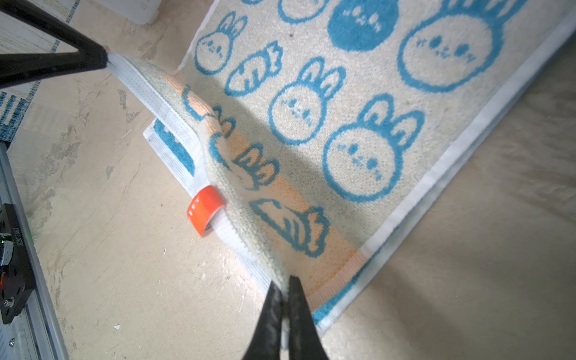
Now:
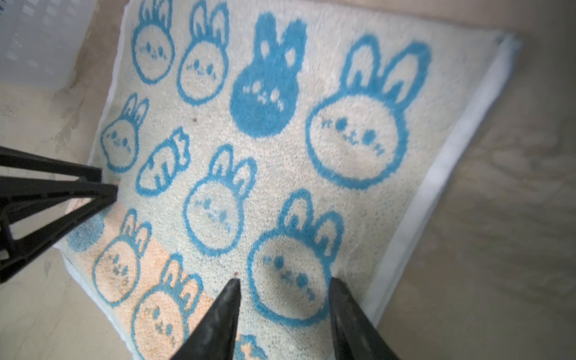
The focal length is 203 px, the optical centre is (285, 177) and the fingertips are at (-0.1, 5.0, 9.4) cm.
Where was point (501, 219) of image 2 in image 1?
[524, 144]
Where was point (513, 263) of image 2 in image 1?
[527, 176]
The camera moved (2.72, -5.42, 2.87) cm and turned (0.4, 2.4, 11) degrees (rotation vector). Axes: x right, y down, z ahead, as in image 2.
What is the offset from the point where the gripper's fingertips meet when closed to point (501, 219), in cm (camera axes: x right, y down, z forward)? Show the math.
In image 1: (524, 144)
Lens distortion: small
Corrected for the turn = (524, 144) rotated by (-0.4, -2.4, -11) degrees = (494, 105)
Parallax in y = 105 - 219 = -114 px
Pixels from centre = 105 - 177 = -72 px
Depth = (focal length * move down - pixels from centre * move ahead) / parallax = (203 * (-5.42) - (-72) * 2.87) / (-114) = (-1100.26 - (-206.64)) / (-114) = -893.62 / (-114) = 7.8 cm
Right of the camera = (x - centre x) * depth / focal length = (501 - 285) * 7.8 / 203 = 8.3 cm
Down from the camera = (y - centre y) * depth / focal length = (219 - 177) * 7.8 / 203 = 1.6 cm
From the fingertips = (right, down, depth) - fingertips = (8.3, 1.6, 7.8) - (-0.1, 5.0, 9.4) = (8.4, -3.4, -1.6) cm
Would closing now pinch that exact spot? no
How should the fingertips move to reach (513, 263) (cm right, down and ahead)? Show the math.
In image 1: (527, 176)
Lens distortion: small
Corrected for the turn = (527, 176) rotated by (-0.4, -2.4, -11) degrees = (503, 134)
Parallax in y = 134 - 263 = -129 px
Pixels from centre = 134 - 177 = -43 px
Depth = (focal length * move down - pixels from centre * move ahead) / parallax = (203 * (-5.42) - (-43) * 2.87) / (-129) = (-1100.26 - (-123.41)) / (-129) = -976.85 / (-129) = 7.6 cm
Right of the camera ~ 8.5 cm
Down from the camera ~ 3.0 cm
From the fingertips = (right, down, depth) - fingertips = (8.5, 3.0, 7.6) - (-0.1, 5.0, 9.4) = (8.6, -2.0, -1.8) cm
Would closing now pinch that exact spot? no
